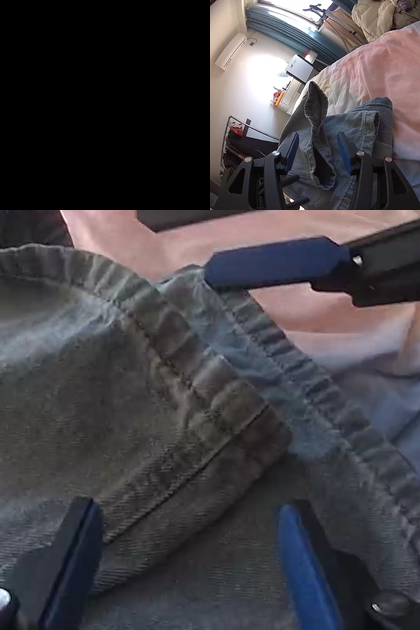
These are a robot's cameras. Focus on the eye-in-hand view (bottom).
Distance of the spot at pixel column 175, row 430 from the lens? 5.9 inches
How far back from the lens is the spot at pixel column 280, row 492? 6.3 inches
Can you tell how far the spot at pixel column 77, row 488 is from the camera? 5.5 inches
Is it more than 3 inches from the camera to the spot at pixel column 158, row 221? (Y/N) Y
